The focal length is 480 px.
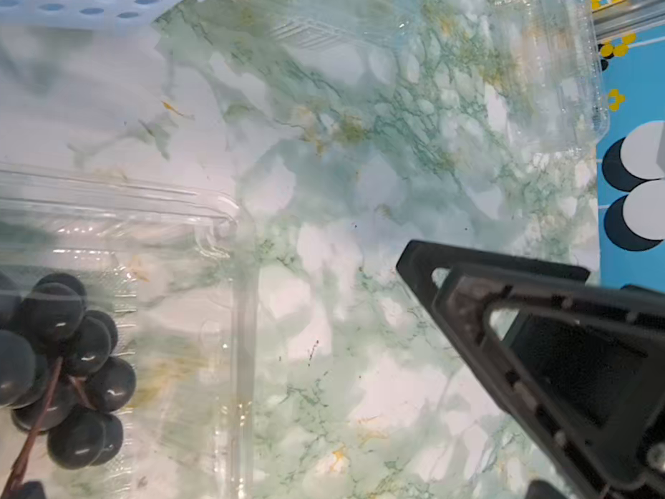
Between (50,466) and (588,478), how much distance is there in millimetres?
181

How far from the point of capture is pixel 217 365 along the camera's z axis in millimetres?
235

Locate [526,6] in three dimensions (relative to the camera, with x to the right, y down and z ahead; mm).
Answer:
(211, -253, 557)

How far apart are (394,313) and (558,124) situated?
40.0 cm

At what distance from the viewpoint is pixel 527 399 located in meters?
0.142

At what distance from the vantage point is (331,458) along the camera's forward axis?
29.3cm

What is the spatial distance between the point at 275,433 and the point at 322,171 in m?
0.146

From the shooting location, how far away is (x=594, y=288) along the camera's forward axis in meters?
0.140

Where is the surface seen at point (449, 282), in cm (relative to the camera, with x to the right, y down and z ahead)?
(3.2, 0.9, 14.2)

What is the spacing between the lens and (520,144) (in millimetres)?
529

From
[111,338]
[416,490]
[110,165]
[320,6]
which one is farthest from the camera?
[416,490]

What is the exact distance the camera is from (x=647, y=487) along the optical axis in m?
0.136

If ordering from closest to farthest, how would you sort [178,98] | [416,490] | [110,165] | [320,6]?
1. [110,165]
2. [178,98]
3. [320,6]
4. [416,490]

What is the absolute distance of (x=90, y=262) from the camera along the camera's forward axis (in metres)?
0.190

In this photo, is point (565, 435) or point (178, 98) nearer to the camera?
point (565, 435)

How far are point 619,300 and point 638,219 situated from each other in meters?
0.718

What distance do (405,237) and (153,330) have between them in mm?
208

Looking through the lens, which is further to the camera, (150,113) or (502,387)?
(150,113)

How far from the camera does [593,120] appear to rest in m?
0.720

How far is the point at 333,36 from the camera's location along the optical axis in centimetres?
31.3

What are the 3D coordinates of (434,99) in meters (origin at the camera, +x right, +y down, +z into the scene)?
(0.080, -0.115, 0.403)

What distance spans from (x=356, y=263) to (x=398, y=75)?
0.467 ft

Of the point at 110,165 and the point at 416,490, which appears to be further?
the point at 416,490
